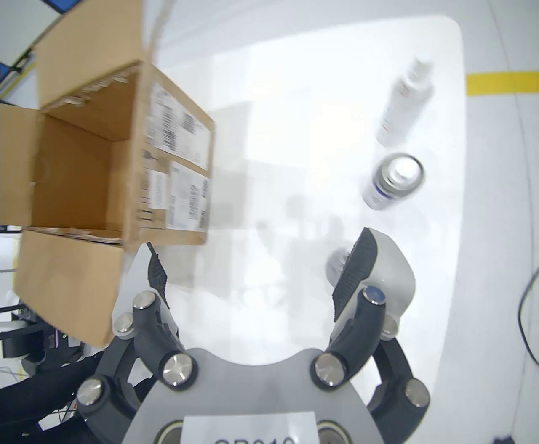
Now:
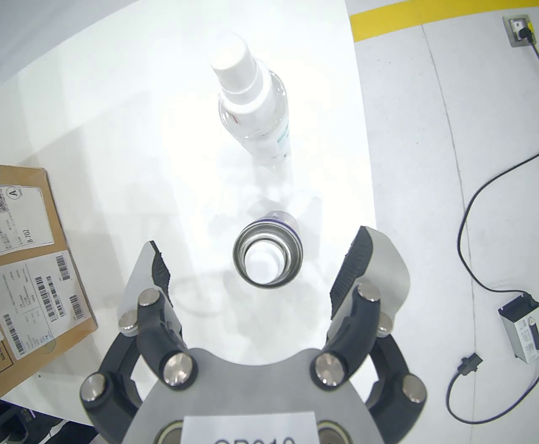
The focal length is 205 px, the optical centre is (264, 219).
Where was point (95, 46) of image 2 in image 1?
[279, 55]
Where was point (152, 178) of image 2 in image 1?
[292, 143]
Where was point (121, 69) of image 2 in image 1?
[293, 72]
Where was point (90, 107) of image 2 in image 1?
[264, 91]
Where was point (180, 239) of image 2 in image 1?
[298, 187]
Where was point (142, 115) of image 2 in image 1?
[299, 102]
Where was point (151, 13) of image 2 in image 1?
[323, 43]
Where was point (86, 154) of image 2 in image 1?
[250, 120]
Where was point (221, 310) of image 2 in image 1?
[312, 247]
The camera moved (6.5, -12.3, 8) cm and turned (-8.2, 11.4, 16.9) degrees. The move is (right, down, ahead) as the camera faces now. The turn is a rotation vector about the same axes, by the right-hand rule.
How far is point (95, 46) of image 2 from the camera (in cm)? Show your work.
Match in image 1: (279, 55)
Lens distortion: too large to triangulate
Estimated depth ≈ 21.2 cm
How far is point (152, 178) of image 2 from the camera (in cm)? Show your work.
Match in image 1: (292, 143)
Lens distortion: small
Corrected for the turn = (292, 143) rotated by (8.2, -11.4, -16.9) degrees = (223, 108)
Shift in x = 223 - 152 = 71 px
Pixels from centre = 223 - 264 = -41 px
Depth = (focal length * move right - pixels from centre * move ahead) / shift = (205 * 6.5 - (-41) * 8) / 71 = (1332.5 - (-328)) / 71 = 1660.5 / 71 = 23.4 cm
